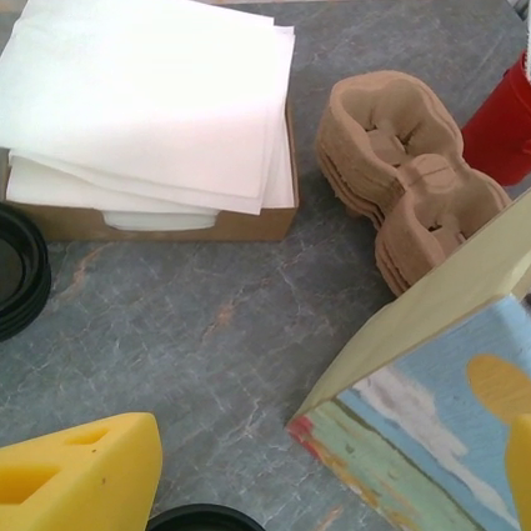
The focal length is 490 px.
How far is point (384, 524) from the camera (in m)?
0.358
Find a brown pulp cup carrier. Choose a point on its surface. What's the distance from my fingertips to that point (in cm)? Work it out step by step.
Where the fingertips would meet: at (332, 436), depth ~ 9.4 cm
Brown pulp cup carrier: at (389, 141), depth ~ 44.5 cm
Ahead = object depth - fingertip depth = 44.5 - 9.4 = 35.1 cm
Right of the fingertips ~ 5.6 cm
Down from the fingertips ~ -13.7 cm
Total distance = sqrt(ahead**2 + right**2 + down**2) = sqrt(35.1**2 + 5.6**2 + (-13.7)**2) = 38.1 cm
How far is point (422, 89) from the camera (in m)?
0.429
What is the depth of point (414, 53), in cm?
60.7
